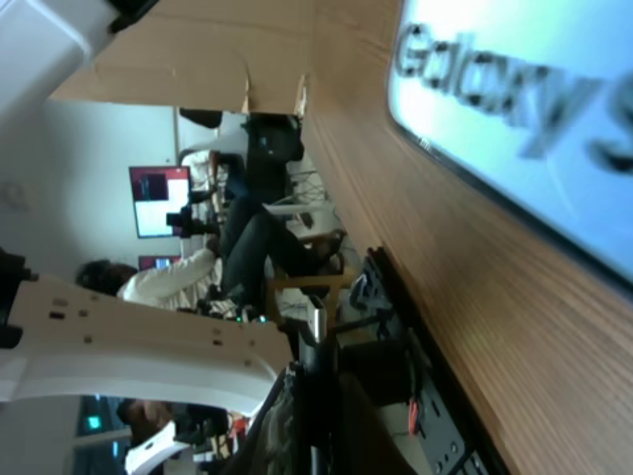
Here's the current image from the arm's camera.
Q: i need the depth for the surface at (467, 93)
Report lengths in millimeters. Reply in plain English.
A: From the viewpoint of this photo, the surface at (467, 93) is 354 millimeters away.
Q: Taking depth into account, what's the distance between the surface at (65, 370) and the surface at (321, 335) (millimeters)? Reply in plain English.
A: The actual distance between the surface at (65, 370) and the surface at (321, 335) is close to 257 millimeters.
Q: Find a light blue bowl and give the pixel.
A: There isn't a light blue bowl in this view.
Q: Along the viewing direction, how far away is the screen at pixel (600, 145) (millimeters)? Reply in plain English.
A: The range from the camera to the screen at pixel (600, 145) is 242 millimeters.
